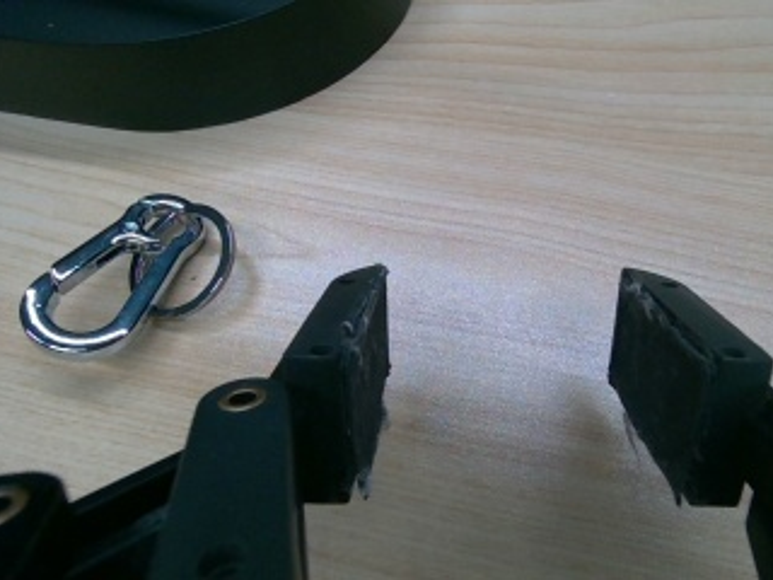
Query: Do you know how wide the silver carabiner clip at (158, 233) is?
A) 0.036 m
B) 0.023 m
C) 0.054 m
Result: B
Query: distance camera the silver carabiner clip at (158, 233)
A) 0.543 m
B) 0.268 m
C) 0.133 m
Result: C
